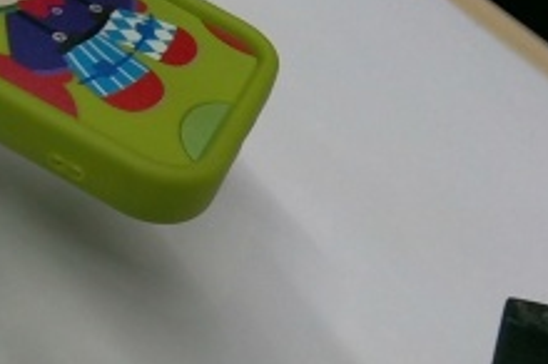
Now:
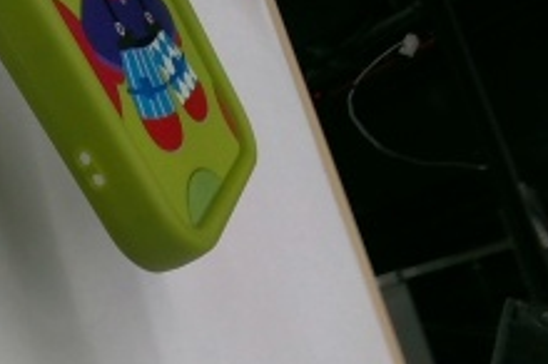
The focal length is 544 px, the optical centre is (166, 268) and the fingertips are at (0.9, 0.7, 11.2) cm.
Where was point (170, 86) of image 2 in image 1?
[137, 51]
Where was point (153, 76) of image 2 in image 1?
[111, 54]
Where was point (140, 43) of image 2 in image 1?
[88, 35]
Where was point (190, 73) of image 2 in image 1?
[164, 27]
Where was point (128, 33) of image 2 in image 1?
[70, 35]
